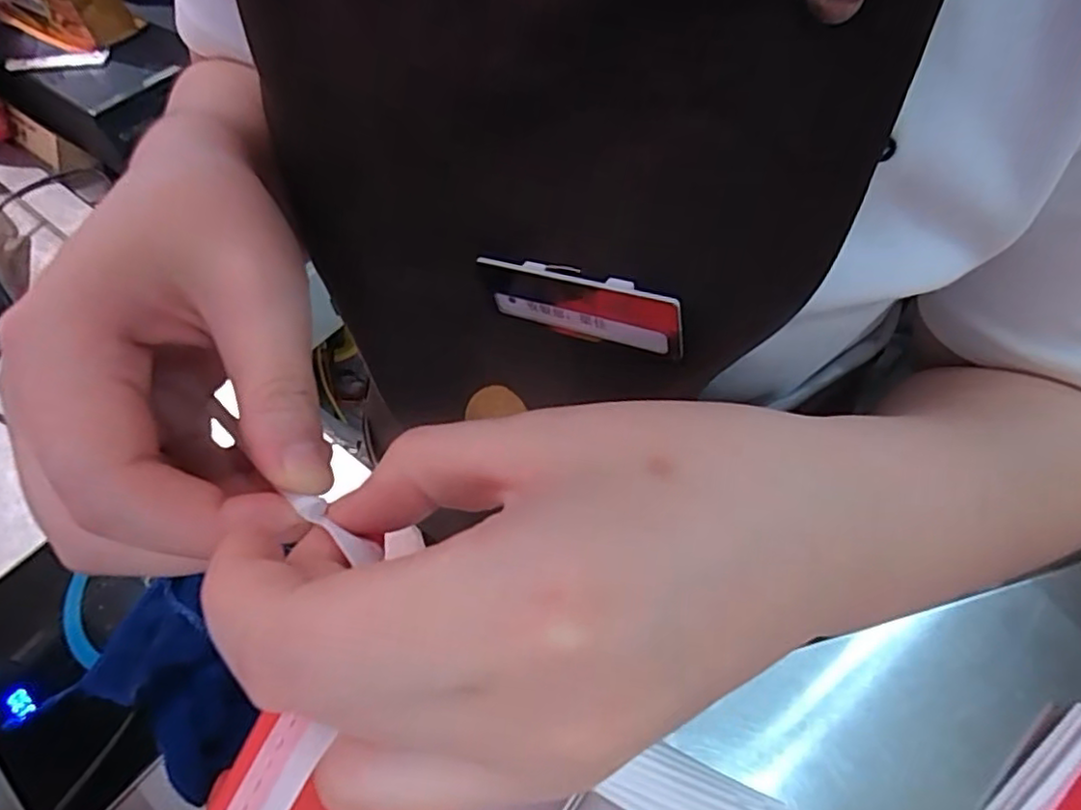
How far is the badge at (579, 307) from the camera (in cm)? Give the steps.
Edge pixels: (484, 280), (683, 327)
Physical span ≈ 6.4 cm
Apparent span = √((683 − 484)² + (327 − 280)²) = 204 px
Focal length ≈ 640 px
Distance from the camera = focal length × physical span ÷ apparent span = 640 × 6.4 ÷ 204 = 20.1 cm
